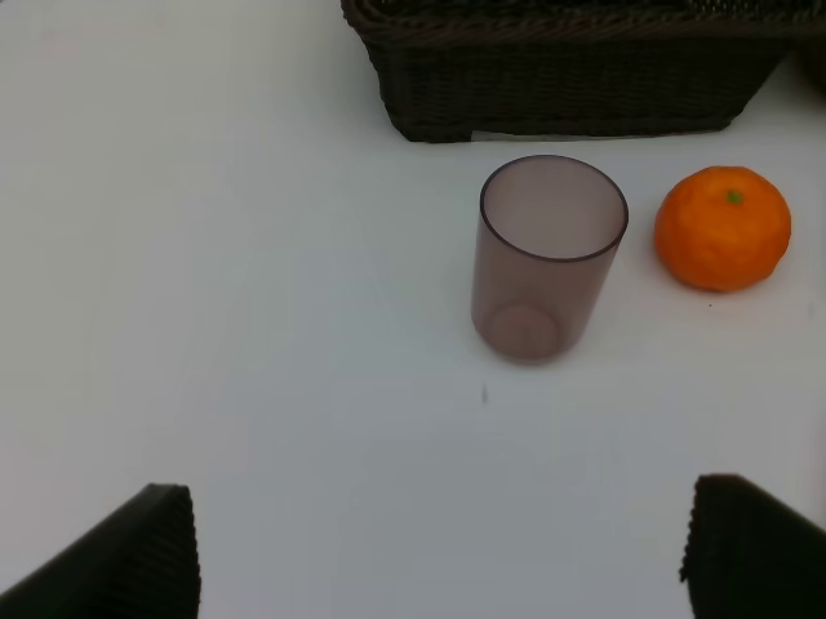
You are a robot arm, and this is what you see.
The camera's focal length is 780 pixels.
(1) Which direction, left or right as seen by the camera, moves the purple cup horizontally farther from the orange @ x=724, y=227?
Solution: left
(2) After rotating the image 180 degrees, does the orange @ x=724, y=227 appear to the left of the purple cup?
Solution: yes
